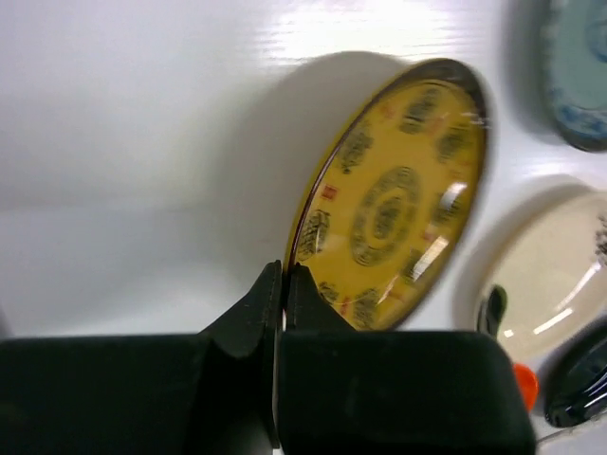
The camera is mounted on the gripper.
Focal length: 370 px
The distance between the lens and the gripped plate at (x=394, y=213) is 8 inches.
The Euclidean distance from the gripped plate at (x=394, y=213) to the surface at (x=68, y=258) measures 6 inches.
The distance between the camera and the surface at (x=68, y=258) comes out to 6 inches.
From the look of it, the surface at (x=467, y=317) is 11 inches from the camera.
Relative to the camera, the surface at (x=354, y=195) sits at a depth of 7 inches.
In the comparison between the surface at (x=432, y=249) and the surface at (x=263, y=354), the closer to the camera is the surface at (x=263, y=354).
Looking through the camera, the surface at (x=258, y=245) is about 8 inches away.
